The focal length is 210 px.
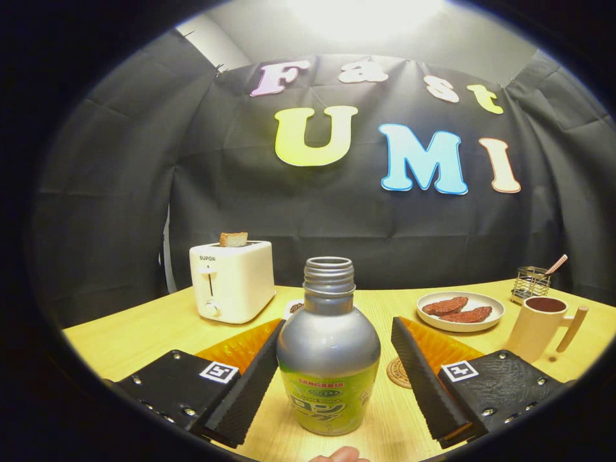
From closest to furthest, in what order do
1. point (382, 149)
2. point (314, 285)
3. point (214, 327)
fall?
point (314, 285) < point (214, 327) < point (382, 149)

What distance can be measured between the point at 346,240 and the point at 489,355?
0.616 meters

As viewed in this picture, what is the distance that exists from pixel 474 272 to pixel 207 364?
811 mm

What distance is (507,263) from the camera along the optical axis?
1.740ft

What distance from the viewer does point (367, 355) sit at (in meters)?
0.094

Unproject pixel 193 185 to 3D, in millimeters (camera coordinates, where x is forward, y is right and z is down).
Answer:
(809, -510, -227)

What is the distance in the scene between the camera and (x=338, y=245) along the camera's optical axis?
0.670 metres

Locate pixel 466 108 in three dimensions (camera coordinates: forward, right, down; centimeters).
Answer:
(58.3, 67.2, -66.6)

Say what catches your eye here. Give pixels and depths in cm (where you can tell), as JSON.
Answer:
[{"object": "silver bottle", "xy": [328, 359], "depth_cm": 8.9}, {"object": "beige cup", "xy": [537, 327]}, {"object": "wooden table", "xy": [136, 337]}, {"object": "wire basket", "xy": [530, 282]}, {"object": "plate", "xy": [460, 324], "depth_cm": 24.8}, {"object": "round cork coaster", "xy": [398, 373], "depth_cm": 18.4}]

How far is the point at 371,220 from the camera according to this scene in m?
0.650

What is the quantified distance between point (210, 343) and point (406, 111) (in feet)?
3.297

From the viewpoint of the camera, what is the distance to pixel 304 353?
9.4 centimetres

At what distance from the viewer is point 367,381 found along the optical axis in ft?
0.308

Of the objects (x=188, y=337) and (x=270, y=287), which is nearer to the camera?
(x=188, y=337)

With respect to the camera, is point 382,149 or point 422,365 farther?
point 382,149

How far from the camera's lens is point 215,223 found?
77.6cm

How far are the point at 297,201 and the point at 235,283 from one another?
42.4 centimetres

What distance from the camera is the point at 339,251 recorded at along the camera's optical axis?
26.32 inches
